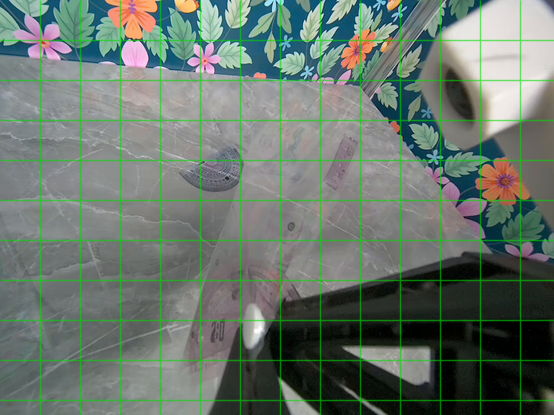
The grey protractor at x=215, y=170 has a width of 54 mm.
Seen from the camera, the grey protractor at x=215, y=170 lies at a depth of 343 mm.
